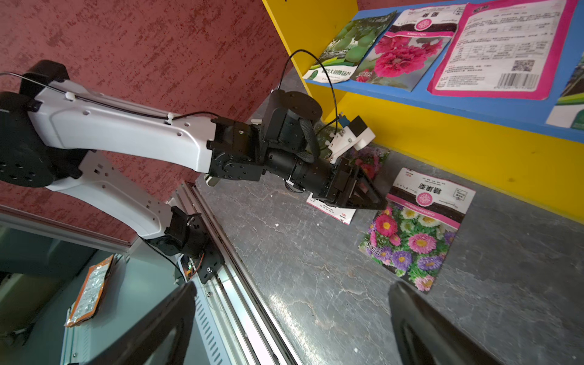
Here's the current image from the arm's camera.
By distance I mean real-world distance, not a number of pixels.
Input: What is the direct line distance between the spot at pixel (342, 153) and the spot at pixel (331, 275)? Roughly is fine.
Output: 205 millimetres.
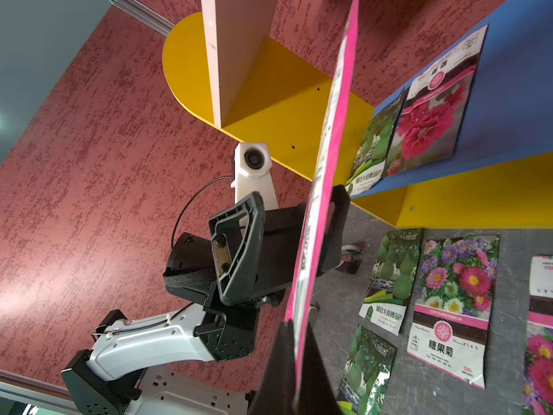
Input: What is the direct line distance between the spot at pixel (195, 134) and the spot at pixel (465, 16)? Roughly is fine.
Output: 730 millimetres.
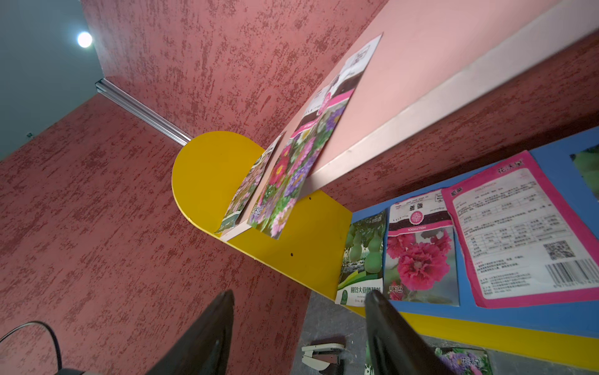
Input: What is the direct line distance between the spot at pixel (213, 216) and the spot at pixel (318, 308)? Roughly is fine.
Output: 507 millimetres.
